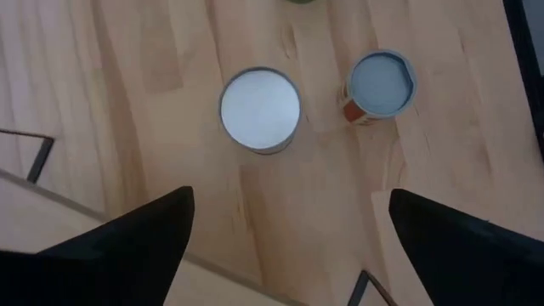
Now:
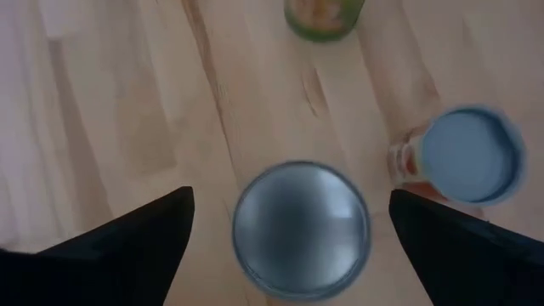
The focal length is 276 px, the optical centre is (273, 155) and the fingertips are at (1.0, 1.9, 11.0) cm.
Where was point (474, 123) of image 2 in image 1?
[387, 63]
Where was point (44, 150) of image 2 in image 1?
[84, 70]
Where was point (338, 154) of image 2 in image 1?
[302, 87]
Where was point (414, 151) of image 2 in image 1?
[347, 81]
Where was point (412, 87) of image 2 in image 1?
[360, 42]
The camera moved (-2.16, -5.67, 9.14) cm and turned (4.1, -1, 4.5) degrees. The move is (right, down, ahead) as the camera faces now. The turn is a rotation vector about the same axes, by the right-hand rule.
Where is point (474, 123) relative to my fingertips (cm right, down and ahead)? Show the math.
In image 1: (387, 63)
Lens distortion: small
Without the rotation = (387, 63) rotated by (-4.1, 1, -4.5) degrees = (383, 75)
Parallax in x = 383 - 474 = -91 px
Pixels from centre = 383 - 273 = 110 px
Depth = (focal length * move right - pixels from centre * move ahead) / parallax = (276 * (-2.16) - 110 * 9.14) / (-91) = (-596.16 - 1005.4) / (-91) = -1601.56 / (-91) = 17.6 cm
Right of the camera = (x - centre x) * depth / focal length = (474 - 273) * 17.6 / 276 = 12.8 cm
Down from the camera = (y - centre y) * depth / focal length = (123 - 155) * 17.6 / 276 = -2.0 cm
Offset = (right, down, depth) - fingertips = (12.8, -2.0, 17.6) - (1.0, 1.9, 11.0) = (11.8, -3.9, 6.6) cm
Would the fingertips close on that exact spot? no
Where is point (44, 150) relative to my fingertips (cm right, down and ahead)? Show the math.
In image 1: (84, 70)
Lens distortion: small
Without the rotation = (84, 70) rotated by (-4.1, 1, -4.5) degrees = (89, 106)
Parallax in x = 89 - 44 = 45 px
Pixels from centre = 89 - 273 = -184 px
Depth = (focal length * move right - pixels from centre * move ahead) / parallax = (276 * (-2.16) - (-184) * 9.14) / 45 = (-596.16 - (-1681.76)) / 45 = 1085.6 / 45 = 24.1 cm
Right of the camera ~ -20.3 cm
Down from the camera ~ -0.5 cm
Offset = (right, down, depth) - fingertips = (-20.3, -0.5, 24.1) - (1.0, 1.9, 11.0) = (-21.3, -2.4, 13.1) cm
Would the fingertips close on that exact spot? no
